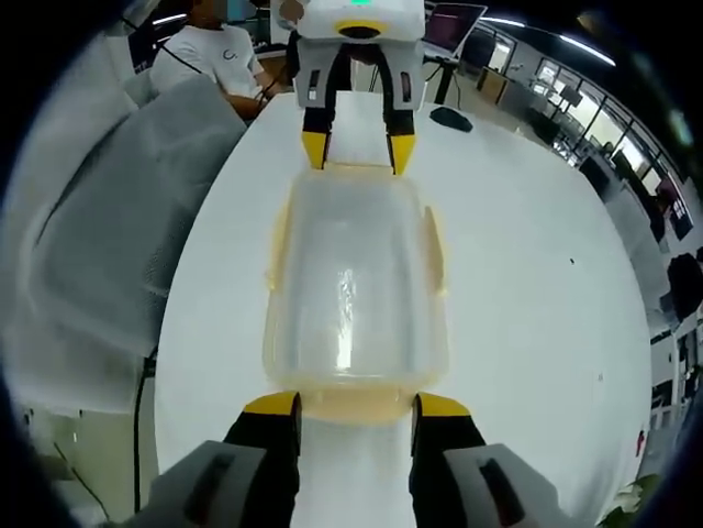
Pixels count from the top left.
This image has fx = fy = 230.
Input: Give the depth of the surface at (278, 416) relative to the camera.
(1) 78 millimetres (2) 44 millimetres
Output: (1)
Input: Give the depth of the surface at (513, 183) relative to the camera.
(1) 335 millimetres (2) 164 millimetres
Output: (1)
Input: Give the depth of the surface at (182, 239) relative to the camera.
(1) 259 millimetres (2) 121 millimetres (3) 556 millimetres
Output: (1)
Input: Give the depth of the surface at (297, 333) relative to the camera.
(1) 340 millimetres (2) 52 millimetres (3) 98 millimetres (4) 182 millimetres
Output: (4)
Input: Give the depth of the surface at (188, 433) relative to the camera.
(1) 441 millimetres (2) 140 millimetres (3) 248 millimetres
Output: (2)
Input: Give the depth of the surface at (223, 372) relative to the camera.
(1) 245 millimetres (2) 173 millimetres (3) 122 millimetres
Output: (2)
